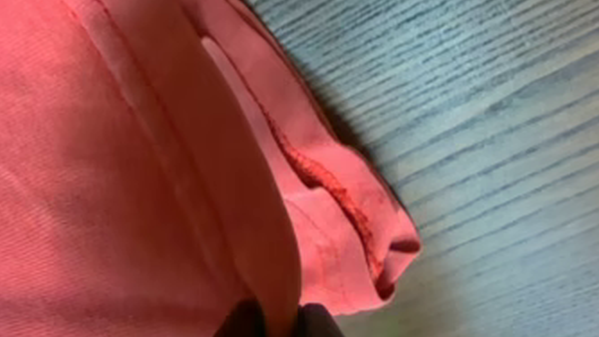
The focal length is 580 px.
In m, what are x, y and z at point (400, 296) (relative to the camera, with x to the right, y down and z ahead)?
(0.040, 0.050, 0.237)

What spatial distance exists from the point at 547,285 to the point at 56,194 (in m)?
0.19

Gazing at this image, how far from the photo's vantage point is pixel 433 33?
15.0 centimetres

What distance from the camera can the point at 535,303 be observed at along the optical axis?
24.6cm

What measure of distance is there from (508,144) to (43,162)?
0.14 metres

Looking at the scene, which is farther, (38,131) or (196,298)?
(196,298)

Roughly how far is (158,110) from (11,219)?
66mm

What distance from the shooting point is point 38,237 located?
0.17 meters

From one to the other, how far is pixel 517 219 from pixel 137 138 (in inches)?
5.22

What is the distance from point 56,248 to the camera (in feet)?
0.58

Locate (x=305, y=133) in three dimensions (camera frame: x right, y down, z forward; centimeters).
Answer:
(0.2, -1.0, 16.1)

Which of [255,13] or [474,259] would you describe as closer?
[255,13]

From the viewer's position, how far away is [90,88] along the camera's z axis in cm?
14.6

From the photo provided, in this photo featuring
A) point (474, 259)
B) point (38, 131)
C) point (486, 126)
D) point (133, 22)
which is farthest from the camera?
point (474, 259)

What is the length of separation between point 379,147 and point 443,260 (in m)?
0.07

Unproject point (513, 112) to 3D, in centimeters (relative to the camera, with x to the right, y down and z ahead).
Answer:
(6.2, -1.7, 17.1)

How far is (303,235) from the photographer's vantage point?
185 mm

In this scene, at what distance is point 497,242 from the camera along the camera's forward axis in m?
0.21

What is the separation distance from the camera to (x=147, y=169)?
0.518 feet

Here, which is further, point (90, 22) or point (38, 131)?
point (38, 131)

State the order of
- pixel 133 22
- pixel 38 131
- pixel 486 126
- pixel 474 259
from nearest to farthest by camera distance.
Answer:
pixel 133 22, pixel 38 131, pixel 486 126, pixel 474 259

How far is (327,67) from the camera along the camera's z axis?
15.6 centimetres

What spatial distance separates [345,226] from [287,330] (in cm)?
9.5
